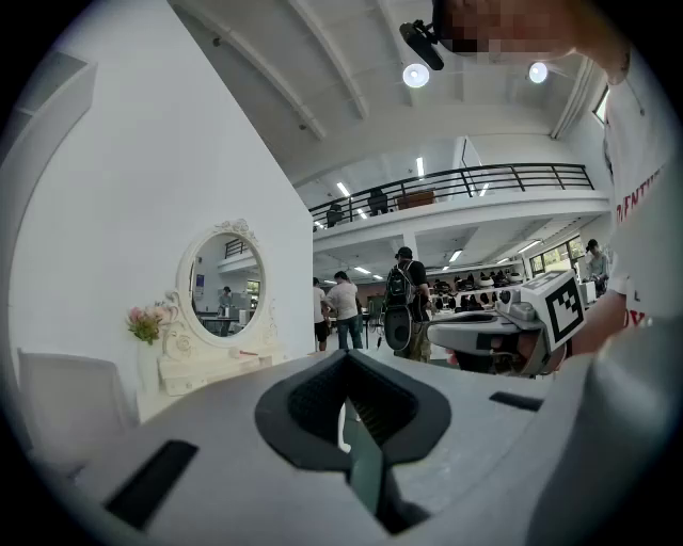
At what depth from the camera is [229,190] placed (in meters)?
0.799

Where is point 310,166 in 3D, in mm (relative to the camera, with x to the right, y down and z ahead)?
(-983, -3194, 4362)

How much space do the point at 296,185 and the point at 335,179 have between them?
51.80 inches

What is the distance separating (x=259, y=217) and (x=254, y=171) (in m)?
0.366

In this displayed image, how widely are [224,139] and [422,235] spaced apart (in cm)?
346.0

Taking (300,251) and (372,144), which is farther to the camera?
(372,144)

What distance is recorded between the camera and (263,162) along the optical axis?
3.507 ft

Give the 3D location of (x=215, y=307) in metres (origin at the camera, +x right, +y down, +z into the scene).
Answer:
(-0.676, 0.193, 0.717)

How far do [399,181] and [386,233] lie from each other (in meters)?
1.432

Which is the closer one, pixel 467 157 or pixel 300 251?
pixel 300 251

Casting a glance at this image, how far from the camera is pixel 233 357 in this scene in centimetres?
72.2

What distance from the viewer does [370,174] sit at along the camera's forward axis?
476.1 centimetres

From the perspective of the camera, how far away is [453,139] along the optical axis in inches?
123.13

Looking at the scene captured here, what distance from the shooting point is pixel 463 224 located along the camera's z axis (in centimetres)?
255.9

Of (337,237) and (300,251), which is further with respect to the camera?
(337,237)

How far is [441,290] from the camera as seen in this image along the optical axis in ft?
8.961

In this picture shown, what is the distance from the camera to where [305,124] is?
3.365 m
